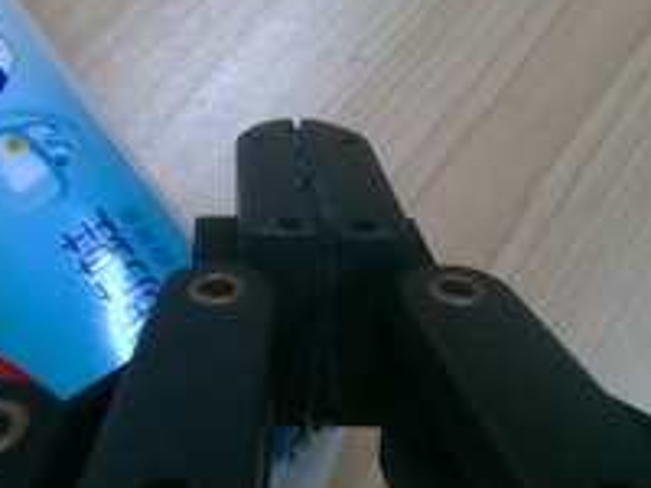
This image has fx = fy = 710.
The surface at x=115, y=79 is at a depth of 5.3 inches.
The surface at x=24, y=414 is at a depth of 2.3 inches.
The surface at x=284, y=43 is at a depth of 5.7 inches.
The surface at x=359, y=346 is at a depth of 3.4 inches.
